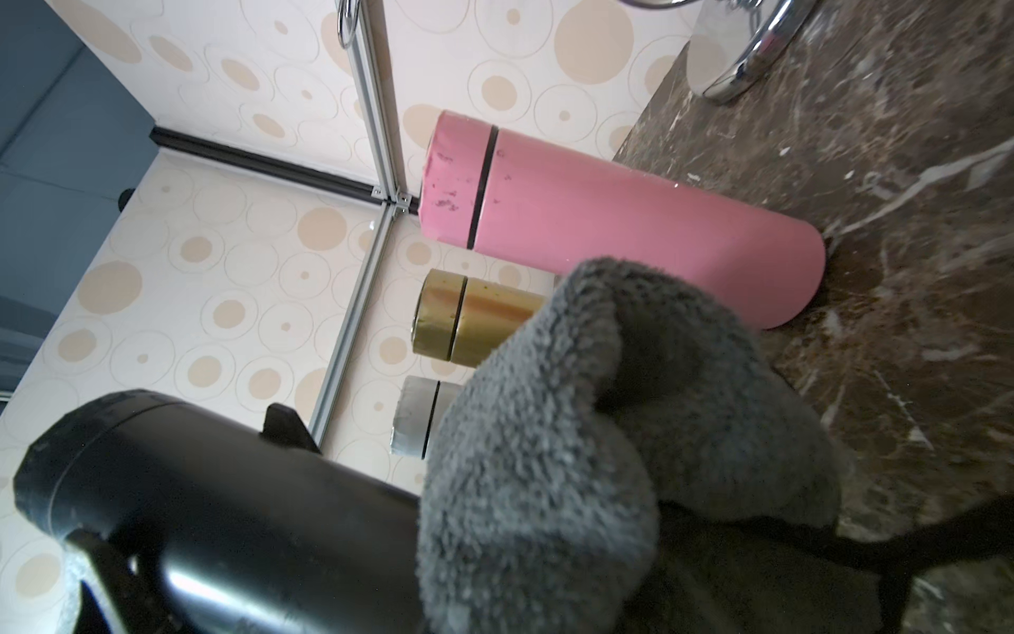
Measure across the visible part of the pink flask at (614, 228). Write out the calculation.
Real size ≈ 21.5 cm
Endpoints: (424, 170), (815, 291)
Apparent size = sqrt((815 - 424)^2 + (291 - 170)^2) = 409 px
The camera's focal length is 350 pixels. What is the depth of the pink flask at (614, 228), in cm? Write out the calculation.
Depth = focal length * real size / apparent size = 350 * 21.5 / 409 = 18.4 cm
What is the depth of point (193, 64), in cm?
61.8
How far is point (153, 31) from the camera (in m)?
0.575
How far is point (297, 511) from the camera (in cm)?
12.7
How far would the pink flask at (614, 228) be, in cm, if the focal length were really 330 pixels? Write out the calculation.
Depth = focal length * real size / apparent size = 330 * 21.5 / 409 = 17.3 cm
